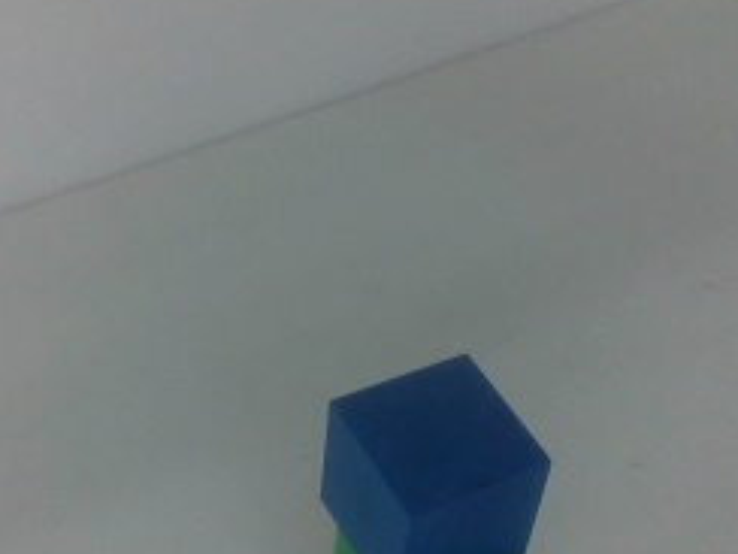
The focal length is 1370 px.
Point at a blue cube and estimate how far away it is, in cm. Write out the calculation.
Location: (437, 461)
Opposite edges: (336, 516), (529, 436)
Size in the image = √((529 - 336)² + (516 - 436)²) = 209 px
Physical size ≈ 6.7 cm
Distance from the camera = focal length × physical size / size in the image = 1370 × 6.7 / 209 = 43.9 cm
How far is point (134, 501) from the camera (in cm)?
60.3
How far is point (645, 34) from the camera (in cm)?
86.7
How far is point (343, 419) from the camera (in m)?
0.41
